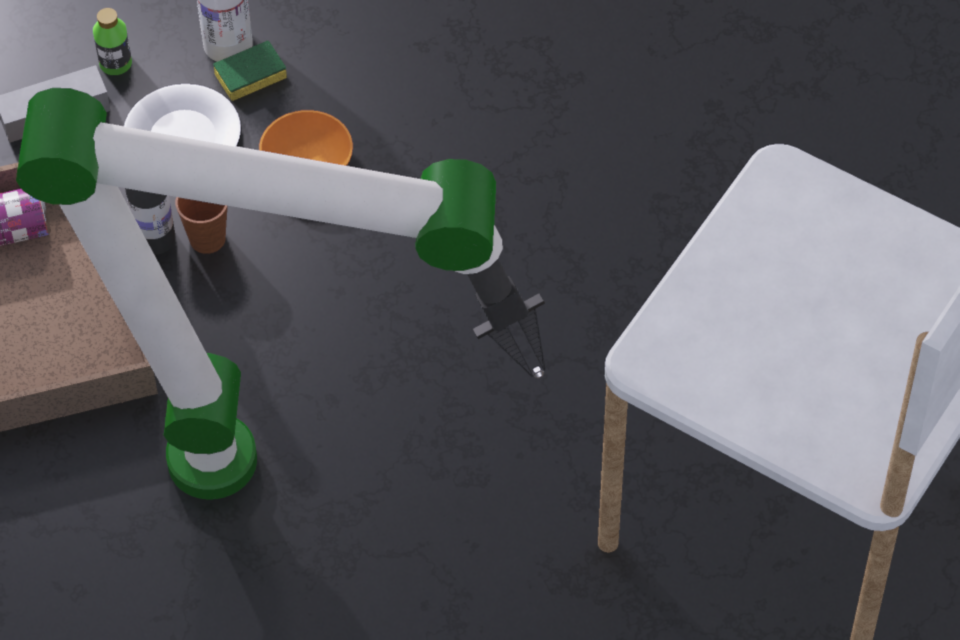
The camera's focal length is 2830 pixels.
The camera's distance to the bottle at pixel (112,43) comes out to 4.27 metres.
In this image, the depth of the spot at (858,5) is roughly 4.40 metres.
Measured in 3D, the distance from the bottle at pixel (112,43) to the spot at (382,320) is 0.62 metres.
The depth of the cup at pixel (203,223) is 4.07 metres.
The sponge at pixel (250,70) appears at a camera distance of 4.30 metres.
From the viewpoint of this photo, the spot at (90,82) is 4.27 metres away.
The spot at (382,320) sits 4.08 metres from the camera.
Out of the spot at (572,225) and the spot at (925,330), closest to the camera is the spot at (925,330).
